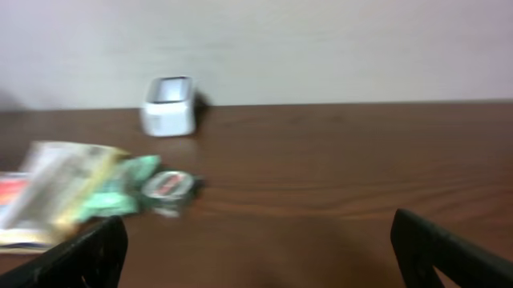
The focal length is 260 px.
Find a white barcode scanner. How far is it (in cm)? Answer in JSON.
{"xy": [168, 119], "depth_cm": 48.6}
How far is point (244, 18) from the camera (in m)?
0.522
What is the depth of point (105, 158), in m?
0.391
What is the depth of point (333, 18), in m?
0.503
